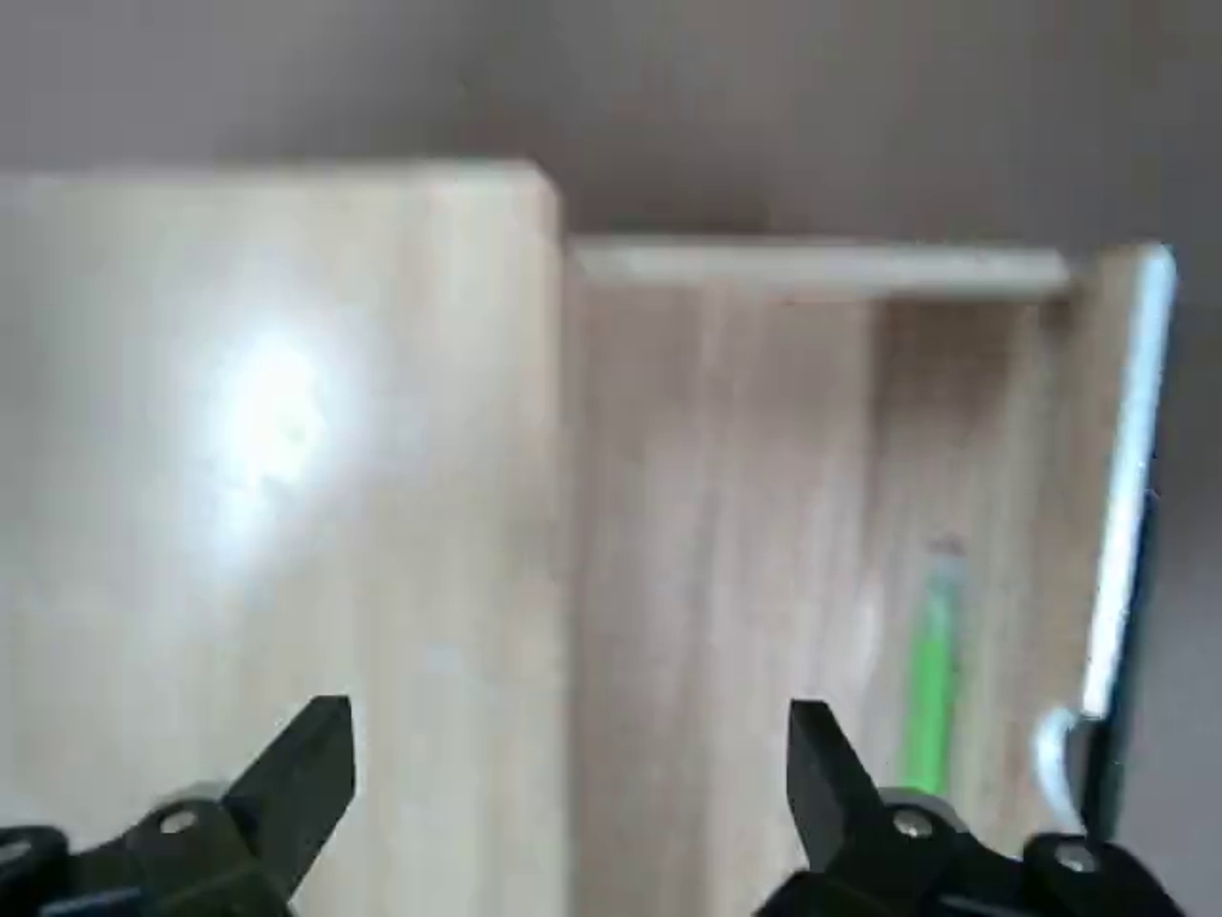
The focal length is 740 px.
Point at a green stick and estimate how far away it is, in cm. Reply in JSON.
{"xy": [930, 667], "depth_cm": 32.3}
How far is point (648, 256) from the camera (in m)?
0.25
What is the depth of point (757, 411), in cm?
31.6
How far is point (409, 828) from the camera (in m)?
0.21
